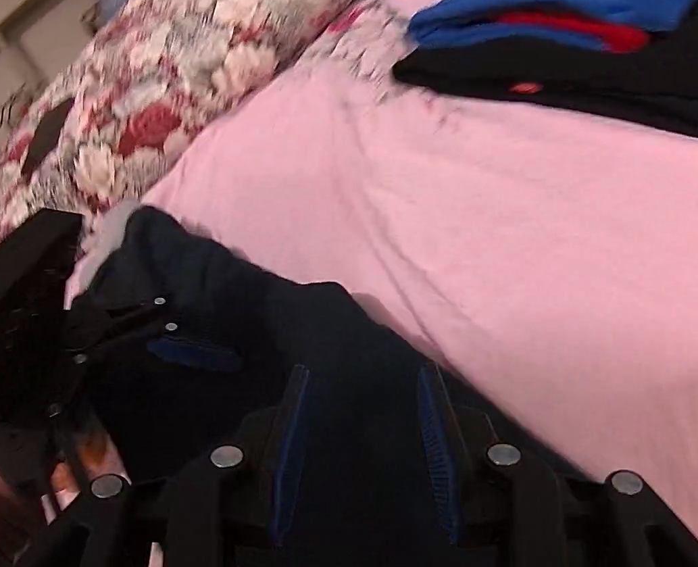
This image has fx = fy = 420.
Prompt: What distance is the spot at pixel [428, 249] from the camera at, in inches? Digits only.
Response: 10.3

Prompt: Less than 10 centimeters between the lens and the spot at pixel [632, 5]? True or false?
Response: false

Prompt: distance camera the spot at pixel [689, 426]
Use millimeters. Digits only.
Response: 138

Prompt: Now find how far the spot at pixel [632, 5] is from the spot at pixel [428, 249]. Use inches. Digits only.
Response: 10.1

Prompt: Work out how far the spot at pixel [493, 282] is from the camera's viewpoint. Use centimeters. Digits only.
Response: 23.0

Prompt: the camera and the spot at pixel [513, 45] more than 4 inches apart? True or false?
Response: true

